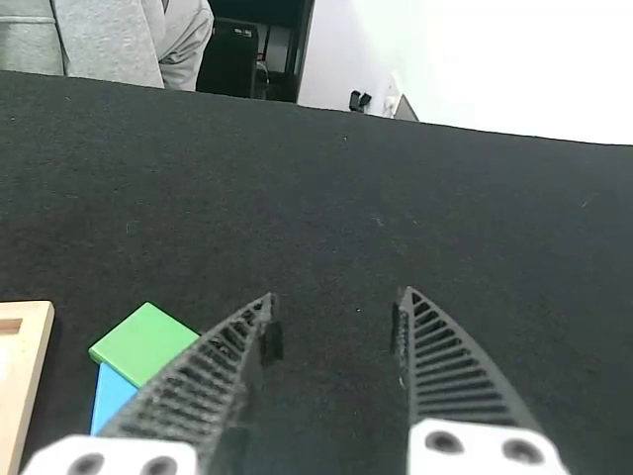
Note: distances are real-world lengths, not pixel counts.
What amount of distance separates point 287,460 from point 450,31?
735mm

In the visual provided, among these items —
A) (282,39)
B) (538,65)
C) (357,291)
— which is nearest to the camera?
(357,291)

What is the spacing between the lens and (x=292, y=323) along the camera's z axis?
0.23 metres

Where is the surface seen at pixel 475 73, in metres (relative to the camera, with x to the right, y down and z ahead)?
(0.251, -0.244, 0.690)

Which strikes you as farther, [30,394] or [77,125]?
[77,125]

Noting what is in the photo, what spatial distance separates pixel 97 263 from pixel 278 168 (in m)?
0.13

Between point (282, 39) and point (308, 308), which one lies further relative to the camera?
point (282, 39)

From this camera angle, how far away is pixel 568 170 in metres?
0.37

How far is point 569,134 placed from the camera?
560 mm

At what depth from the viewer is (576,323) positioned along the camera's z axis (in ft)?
0.83

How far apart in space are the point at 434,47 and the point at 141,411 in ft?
2.65

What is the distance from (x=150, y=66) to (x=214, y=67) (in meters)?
0.60

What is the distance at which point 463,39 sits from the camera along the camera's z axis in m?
0.71

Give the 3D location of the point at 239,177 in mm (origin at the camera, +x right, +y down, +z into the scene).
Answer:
(-48, -37, 298)

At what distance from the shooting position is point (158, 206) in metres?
0.27

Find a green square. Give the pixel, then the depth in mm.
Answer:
[146,340], 200 mm

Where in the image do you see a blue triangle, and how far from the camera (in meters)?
[111,398], 0.183 meters

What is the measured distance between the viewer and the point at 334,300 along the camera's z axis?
0.24 metres

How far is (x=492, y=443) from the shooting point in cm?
7.8
